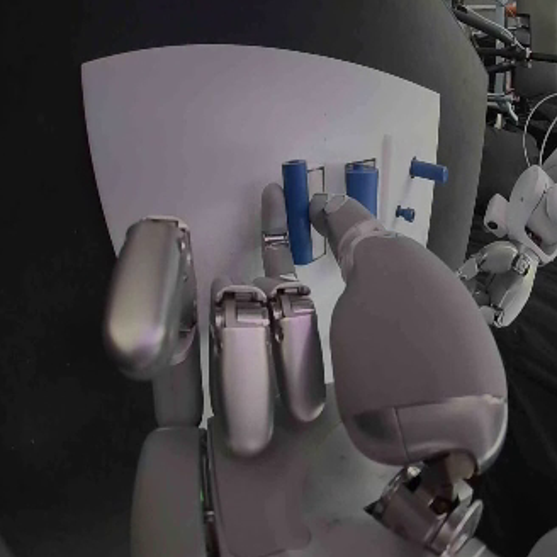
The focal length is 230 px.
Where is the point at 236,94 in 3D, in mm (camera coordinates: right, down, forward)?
(-27, -83, 114)

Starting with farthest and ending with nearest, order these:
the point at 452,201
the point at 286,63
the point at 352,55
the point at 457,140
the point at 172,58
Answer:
1. the point at 452,201
2. the point at 457,140
3. the point at 352,55
4. the point at 286,63
5. the point at 172,58

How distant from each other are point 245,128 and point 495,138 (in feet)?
5.01

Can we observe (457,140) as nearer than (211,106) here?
No

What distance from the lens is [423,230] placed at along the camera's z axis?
11.56 inches

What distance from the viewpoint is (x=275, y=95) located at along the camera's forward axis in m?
0.12

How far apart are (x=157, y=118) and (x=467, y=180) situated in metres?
0.63

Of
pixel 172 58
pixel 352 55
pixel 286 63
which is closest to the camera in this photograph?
pixel 172 58

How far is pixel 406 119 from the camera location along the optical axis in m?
0.20

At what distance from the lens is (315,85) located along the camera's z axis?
13.6 cm

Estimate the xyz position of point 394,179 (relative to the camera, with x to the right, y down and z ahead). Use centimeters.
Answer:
(12.0, -8.4, 20.7)

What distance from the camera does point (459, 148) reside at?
1.094 feet

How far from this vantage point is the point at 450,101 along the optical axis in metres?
0.27

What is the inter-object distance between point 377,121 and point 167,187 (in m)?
0.18

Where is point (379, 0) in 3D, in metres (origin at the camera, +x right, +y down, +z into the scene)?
(0.086, -0.215, 0.138)

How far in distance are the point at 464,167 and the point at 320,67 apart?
0.47 metres

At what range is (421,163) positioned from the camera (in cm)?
20.8

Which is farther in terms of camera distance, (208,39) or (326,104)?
(326,104)

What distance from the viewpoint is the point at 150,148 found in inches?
3.95

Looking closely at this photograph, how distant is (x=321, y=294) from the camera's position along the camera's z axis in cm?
20.2

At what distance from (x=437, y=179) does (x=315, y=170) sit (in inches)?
6.26

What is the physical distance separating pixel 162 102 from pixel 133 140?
0.067 feet

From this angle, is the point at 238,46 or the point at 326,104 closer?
the point at 238,46
